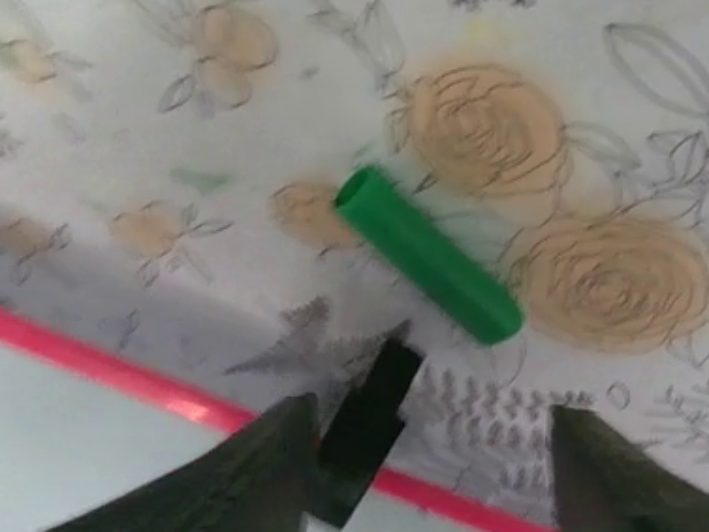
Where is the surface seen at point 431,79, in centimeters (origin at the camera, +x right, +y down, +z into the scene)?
(1.3, -2.9, 12.9)

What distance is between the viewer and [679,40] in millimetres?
111

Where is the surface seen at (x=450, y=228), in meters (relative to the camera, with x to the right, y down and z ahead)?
(0.018, -0.007, 0.151)

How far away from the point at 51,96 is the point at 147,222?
3.2cm

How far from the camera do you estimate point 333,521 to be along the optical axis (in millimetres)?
166

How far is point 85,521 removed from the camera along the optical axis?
9.1cm

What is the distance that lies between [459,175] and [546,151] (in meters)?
0.016

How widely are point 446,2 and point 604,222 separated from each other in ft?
0.156

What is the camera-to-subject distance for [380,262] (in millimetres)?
164

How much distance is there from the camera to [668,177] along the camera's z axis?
128mm

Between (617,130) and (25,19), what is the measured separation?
3.93 inches

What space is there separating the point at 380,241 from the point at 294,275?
0.034 metres

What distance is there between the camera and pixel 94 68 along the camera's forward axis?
0.148 metres

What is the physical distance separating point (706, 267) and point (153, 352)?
140 millimetres

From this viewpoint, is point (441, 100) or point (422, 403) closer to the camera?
point (441, 100)

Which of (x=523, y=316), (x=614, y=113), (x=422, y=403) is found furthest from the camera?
(x=422, y=403)

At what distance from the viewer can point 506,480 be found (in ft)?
0.711

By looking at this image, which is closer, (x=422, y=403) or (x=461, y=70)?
(x=461, y=70)

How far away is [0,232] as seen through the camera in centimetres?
19.4

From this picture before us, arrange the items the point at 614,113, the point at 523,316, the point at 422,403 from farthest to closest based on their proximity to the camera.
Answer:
1. the point at 422,403
2. the point at 523,316
3. the point at 614,113

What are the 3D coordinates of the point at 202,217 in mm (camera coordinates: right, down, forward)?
(-30, -10, 169)

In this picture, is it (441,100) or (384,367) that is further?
(384,367)

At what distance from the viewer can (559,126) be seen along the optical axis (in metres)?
0.128
